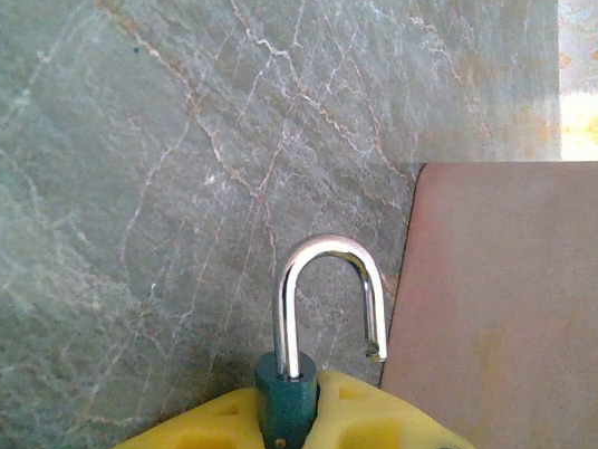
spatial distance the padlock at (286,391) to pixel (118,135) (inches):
2
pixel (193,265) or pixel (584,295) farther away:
pixel (584,295)
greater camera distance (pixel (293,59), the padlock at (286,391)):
pixel (293,59)
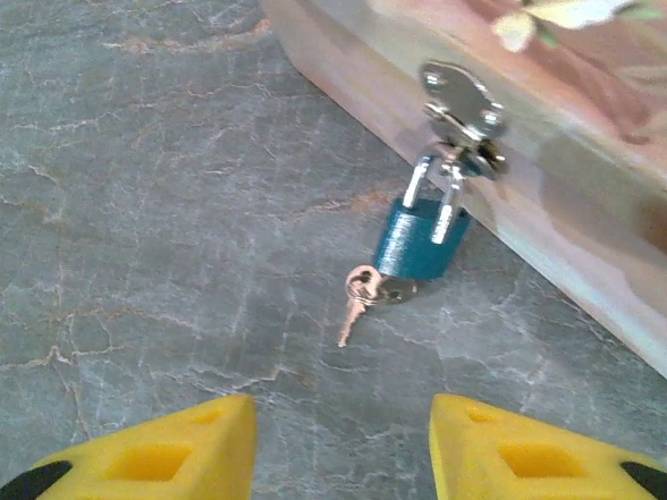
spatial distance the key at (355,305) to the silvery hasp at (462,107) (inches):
3
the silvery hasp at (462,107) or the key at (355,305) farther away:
key
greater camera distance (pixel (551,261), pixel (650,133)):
pixel (551,261)
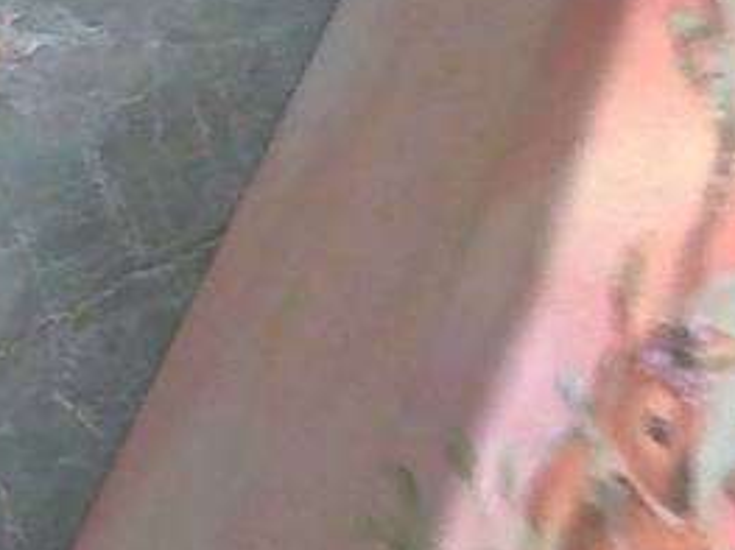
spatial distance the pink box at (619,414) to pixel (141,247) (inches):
4
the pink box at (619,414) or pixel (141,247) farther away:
pixel (141,247)
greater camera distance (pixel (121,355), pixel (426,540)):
pixel (121,355)
